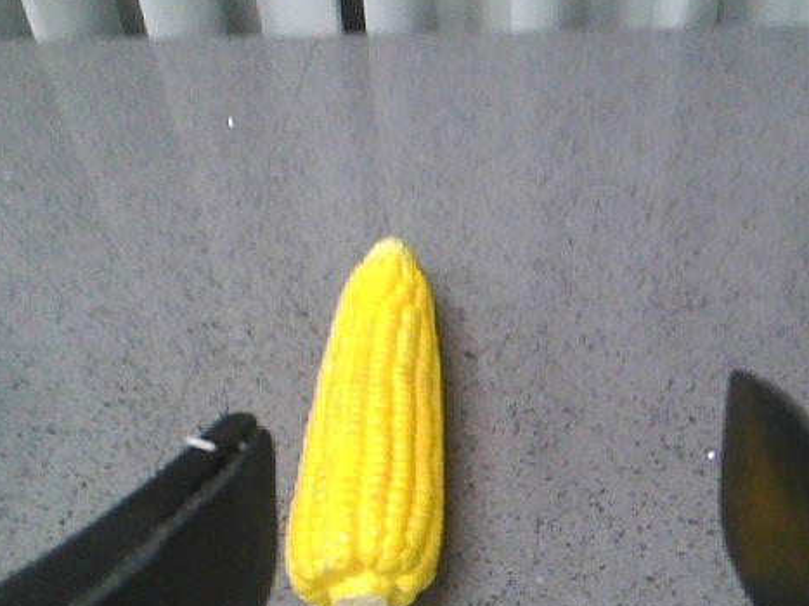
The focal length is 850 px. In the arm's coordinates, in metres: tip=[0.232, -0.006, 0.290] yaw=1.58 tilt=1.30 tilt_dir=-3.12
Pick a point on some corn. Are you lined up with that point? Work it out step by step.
Corn: pixel (371, 496)
Where the gripper would land if lowered vertically: below the image
Error right in the image ≈ -0.050 m
Error up in the image ≈ 0.096 m
Image right, in the arm's axes = (cos(yaw), sin(yaw)) = (cos(1.58), sin(1.58)) = (-0.009, 1.000)
Image up, in the arm's axes = (-sin(yaw), cos(yaw)) = (-1.000, -0.009)
Move = error right × image right + error up × image up = -0.050 × (-0.009, 1.000) + 0.096 × (-1.000, -0.009) = (-0.096, -0.051) m
Target = tip + move = (0.232, -0.006) + (-0.096, -0.051) = (0.136, -0.057) m
Length of the move = √((-0.096)² + (-0.051)²) = 0.109 m
Lined up (within 0.02 m)? 0.109 ≥ 0.02, so no
